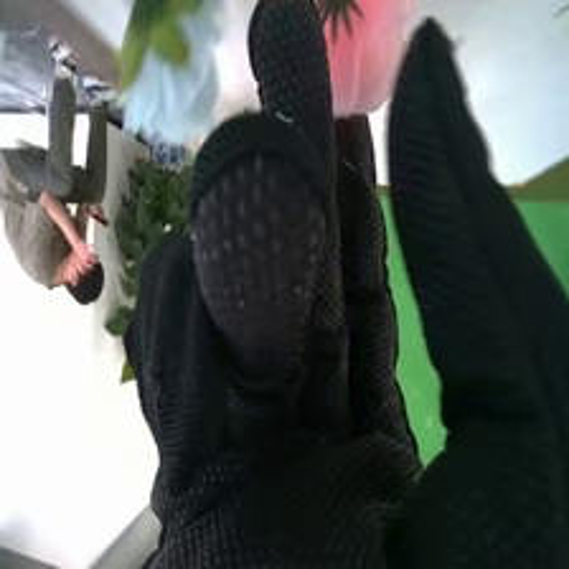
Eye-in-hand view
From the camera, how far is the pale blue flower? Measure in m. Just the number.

0.11

